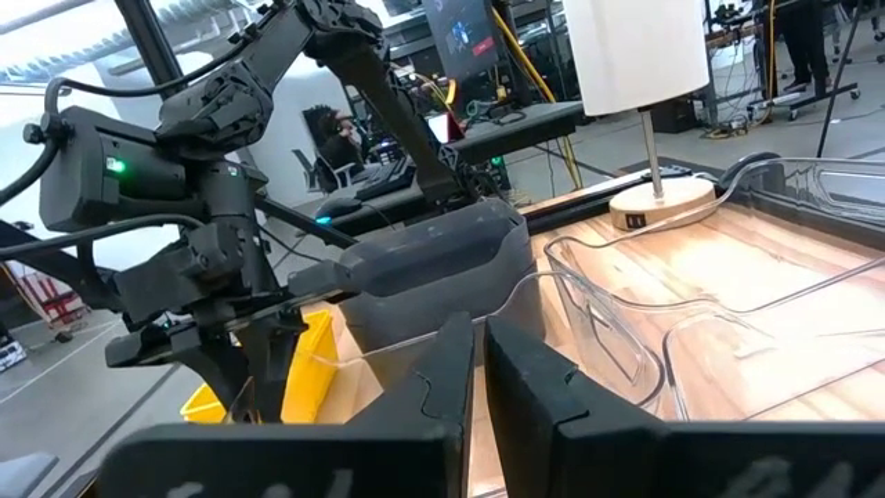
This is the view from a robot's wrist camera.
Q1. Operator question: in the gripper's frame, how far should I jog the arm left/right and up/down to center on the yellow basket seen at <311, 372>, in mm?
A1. You'd move 141 mm to the left and 220 mm down.

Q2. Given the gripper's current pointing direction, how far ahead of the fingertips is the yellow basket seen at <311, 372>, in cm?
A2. 28.7 cm or so.

